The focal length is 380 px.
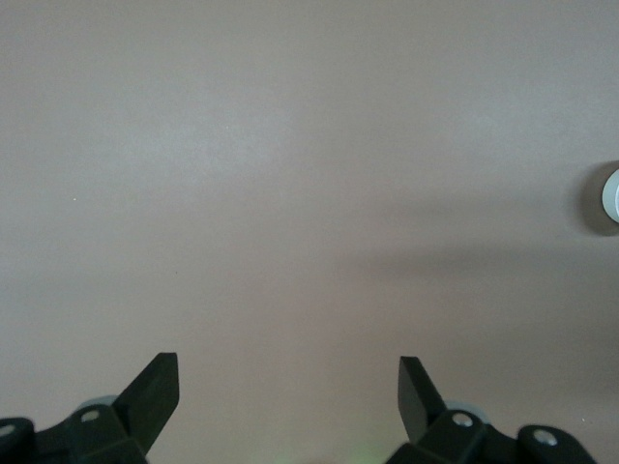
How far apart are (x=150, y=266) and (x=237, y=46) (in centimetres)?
38.3

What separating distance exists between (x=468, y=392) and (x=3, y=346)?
830 millimetres

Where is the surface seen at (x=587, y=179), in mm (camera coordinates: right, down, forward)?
(437, -90, 589)

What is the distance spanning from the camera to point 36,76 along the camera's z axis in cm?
59.0

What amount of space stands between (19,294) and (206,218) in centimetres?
36.2

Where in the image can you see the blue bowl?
[611,197]

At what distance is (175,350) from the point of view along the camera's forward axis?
2.157ft

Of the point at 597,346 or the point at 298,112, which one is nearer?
the point at 298,112

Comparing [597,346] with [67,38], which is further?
[597,346]

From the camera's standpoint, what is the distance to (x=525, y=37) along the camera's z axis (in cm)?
56.0

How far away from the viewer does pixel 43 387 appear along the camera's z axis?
0.676m

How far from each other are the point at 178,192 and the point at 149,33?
0.248m

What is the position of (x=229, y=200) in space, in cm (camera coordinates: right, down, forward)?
(-13.5, -5.8, 61.3)

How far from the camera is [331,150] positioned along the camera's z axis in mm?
595

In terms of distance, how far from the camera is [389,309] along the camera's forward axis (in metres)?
0.634

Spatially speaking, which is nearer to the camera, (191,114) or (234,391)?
(191,114)

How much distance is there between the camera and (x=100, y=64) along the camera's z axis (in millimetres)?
584

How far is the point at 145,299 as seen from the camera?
644 millimetres
